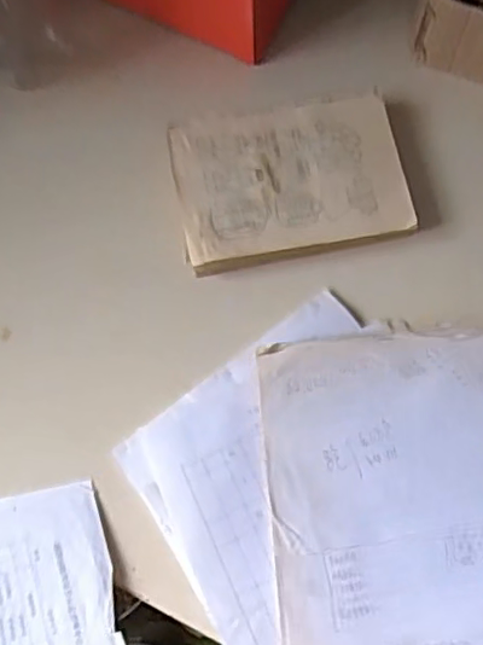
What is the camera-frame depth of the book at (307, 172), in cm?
56.4
